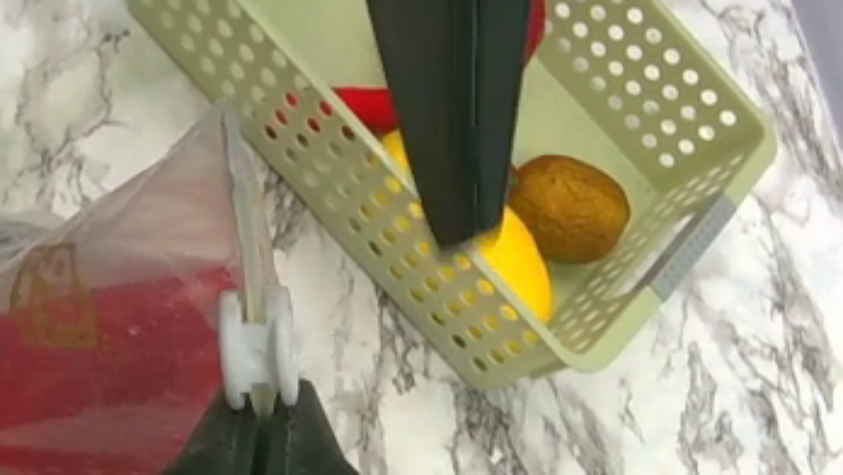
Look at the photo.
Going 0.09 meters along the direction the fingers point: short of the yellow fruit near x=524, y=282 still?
yes

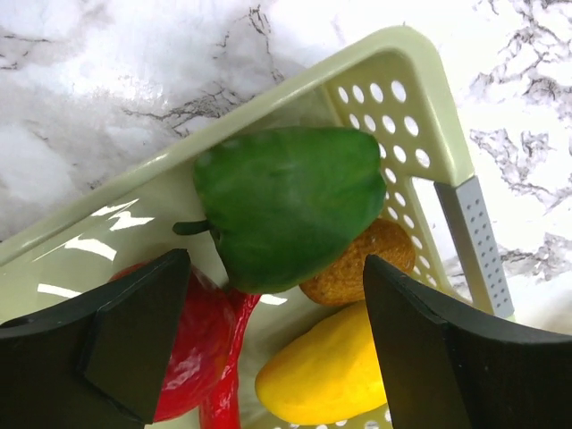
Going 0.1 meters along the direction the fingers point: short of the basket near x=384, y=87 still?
no

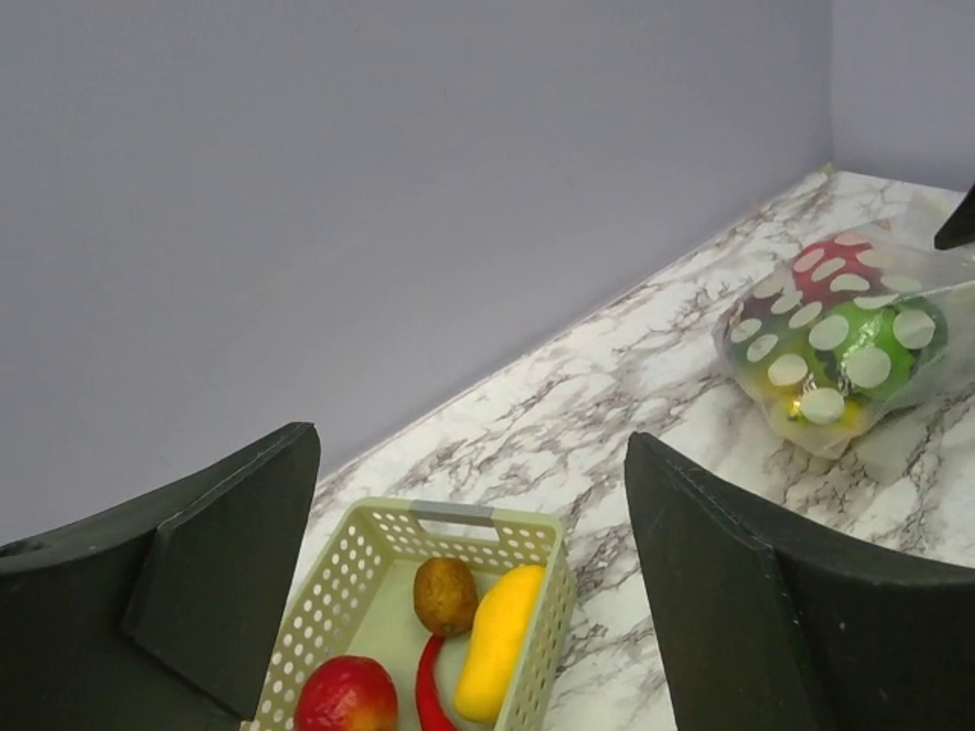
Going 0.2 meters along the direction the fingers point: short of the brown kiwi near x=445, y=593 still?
no

